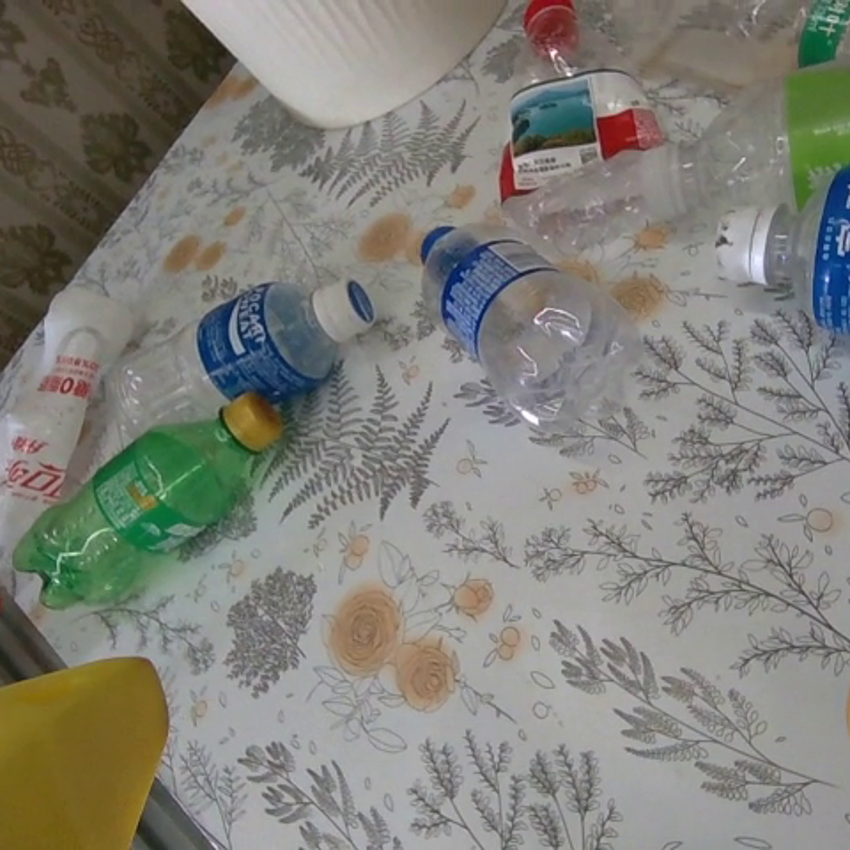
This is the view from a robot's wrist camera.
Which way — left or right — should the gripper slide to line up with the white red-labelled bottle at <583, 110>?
right
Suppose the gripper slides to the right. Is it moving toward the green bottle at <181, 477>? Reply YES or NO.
NO
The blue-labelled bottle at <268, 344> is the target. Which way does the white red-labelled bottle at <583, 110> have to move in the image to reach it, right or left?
left
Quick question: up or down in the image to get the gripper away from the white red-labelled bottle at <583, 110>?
down
